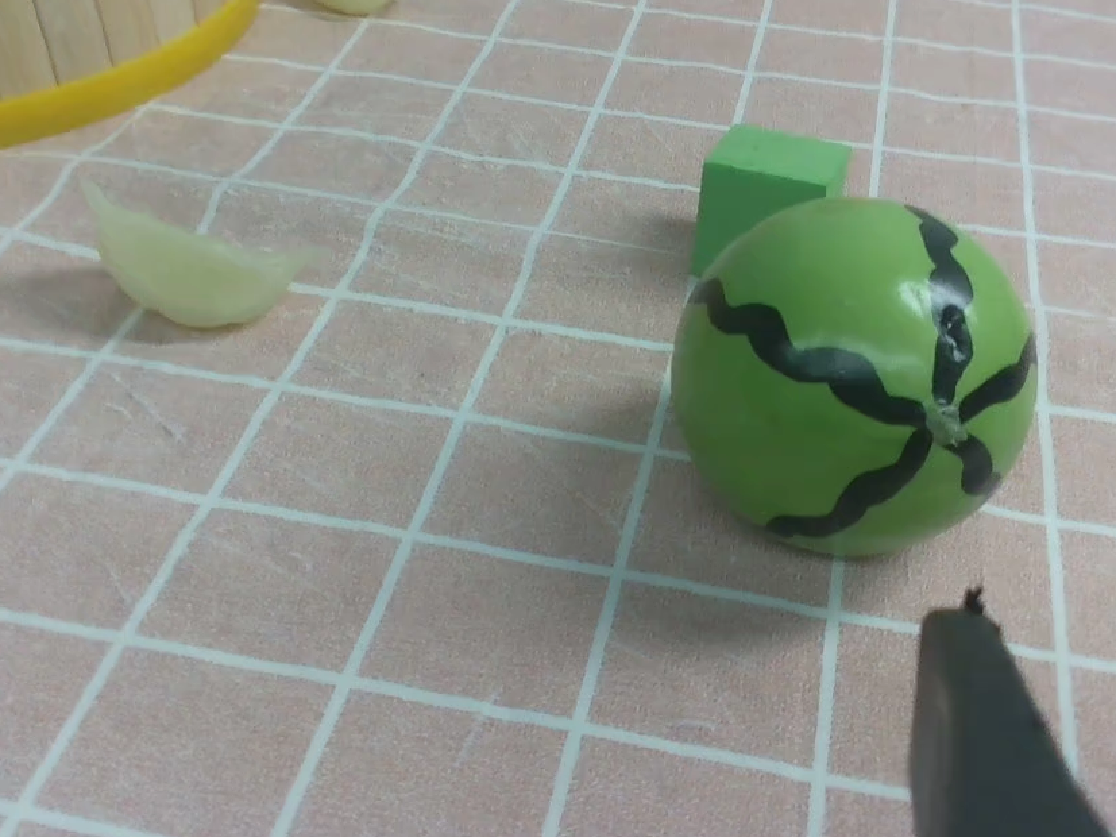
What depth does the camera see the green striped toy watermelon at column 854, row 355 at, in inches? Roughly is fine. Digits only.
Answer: 8
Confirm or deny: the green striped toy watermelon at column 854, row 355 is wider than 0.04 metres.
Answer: yep
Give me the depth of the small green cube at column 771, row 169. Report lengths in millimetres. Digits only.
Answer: 276
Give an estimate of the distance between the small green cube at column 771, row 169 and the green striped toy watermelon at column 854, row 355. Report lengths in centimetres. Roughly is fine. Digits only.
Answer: 9
